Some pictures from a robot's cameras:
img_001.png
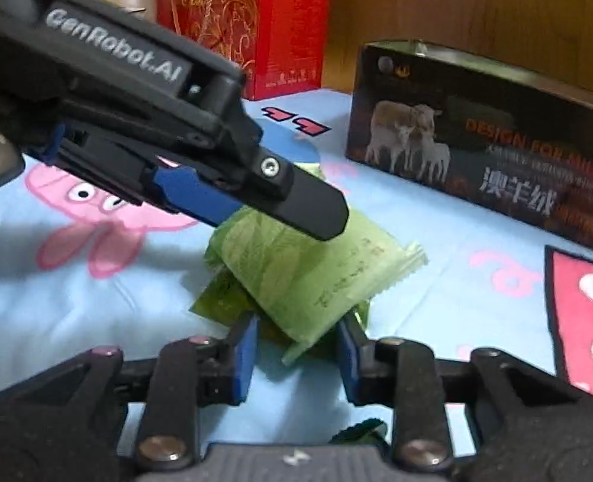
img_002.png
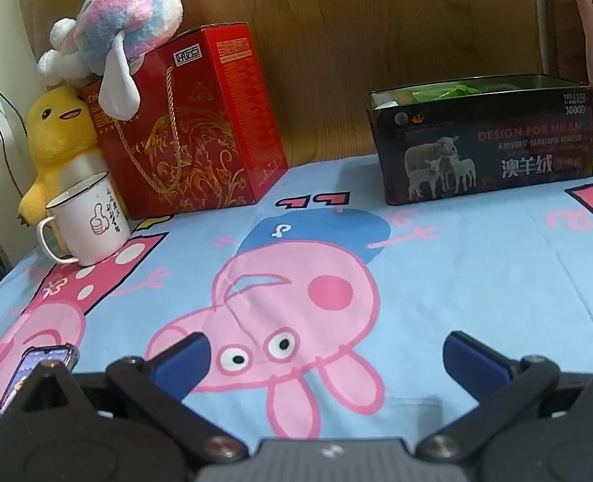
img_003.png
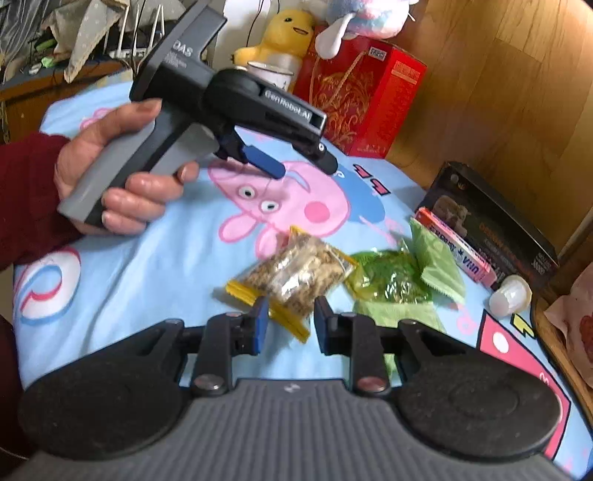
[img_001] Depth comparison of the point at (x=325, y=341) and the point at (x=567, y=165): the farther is the point at (x=567, y=165).
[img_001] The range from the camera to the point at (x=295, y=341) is 153 millimeters.
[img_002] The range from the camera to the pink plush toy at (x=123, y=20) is 312 millimeters.
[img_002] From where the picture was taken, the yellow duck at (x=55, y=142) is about 383 millimeters away.
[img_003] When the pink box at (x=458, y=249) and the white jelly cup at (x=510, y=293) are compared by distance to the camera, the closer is the white jelly cup.
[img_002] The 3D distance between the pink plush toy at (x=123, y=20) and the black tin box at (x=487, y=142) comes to 373 millimeters.
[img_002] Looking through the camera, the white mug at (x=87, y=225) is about 371 millimeters away.
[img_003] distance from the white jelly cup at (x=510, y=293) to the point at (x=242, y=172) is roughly 329 millimeters
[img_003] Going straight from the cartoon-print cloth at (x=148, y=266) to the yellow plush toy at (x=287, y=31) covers 493 millimeters.
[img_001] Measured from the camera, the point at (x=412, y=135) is 277 millimeters away.
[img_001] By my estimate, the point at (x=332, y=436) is 135 millimeters from the camera.
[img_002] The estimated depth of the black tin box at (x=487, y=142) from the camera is 264 millimeters.
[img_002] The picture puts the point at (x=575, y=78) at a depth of 338 millimeters.
